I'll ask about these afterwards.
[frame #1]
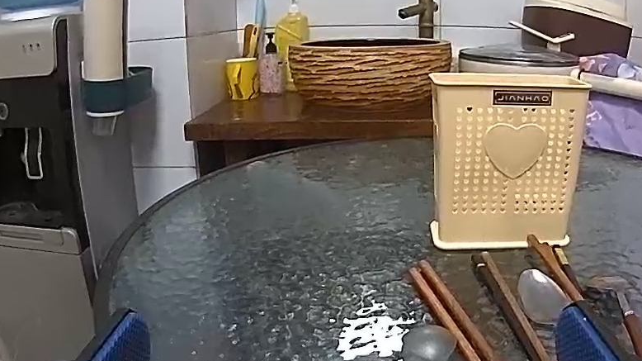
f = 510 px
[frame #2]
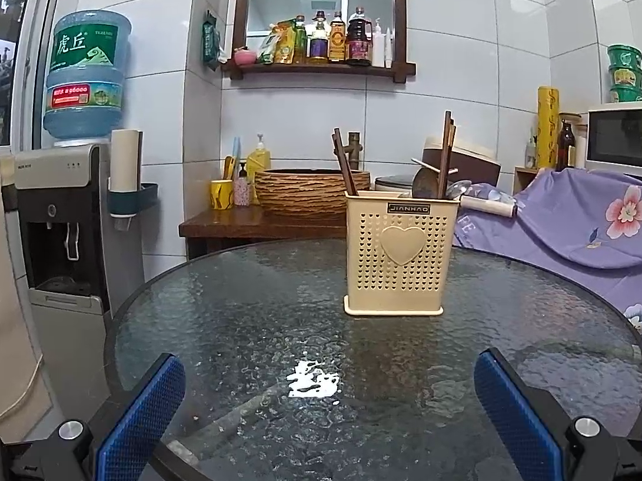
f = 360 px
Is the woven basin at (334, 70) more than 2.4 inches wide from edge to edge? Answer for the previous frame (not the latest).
Yes.
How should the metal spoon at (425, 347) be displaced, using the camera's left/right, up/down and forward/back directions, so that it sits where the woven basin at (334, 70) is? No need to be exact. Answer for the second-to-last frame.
Left by 3 inches, up by 12 inches, forward by 29 inches.
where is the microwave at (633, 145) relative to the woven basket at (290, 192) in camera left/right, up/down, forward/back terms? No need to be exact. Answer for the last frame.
Right by 42 inches, up by 6 inches, back by 10 inches.
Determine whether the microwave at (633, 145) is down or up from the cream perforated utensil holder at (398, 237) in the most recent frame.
Up.
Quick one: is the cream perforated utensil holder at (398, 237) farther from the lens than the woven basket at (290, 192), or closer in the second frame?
Closer.
